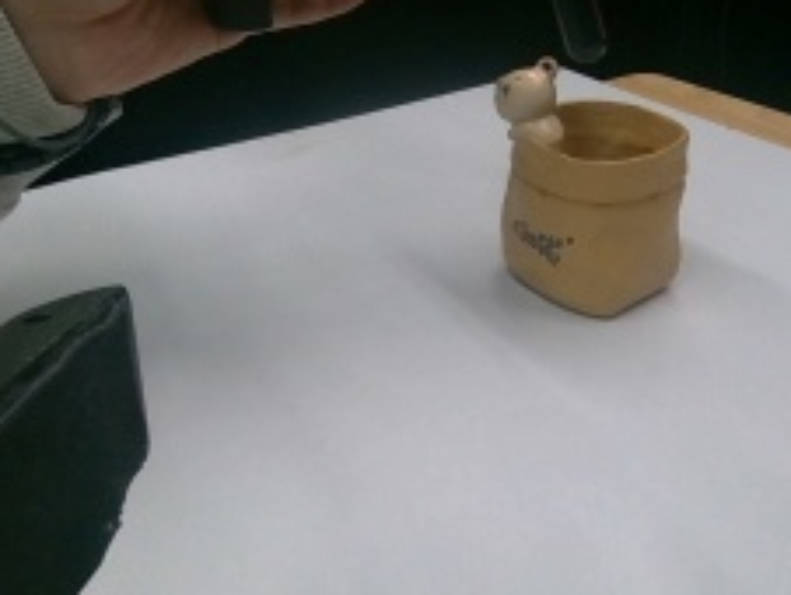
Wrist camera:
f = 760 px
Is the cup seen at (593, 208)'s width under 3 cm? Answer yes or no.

No

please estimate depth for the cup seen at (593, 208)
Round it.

0.32 m.

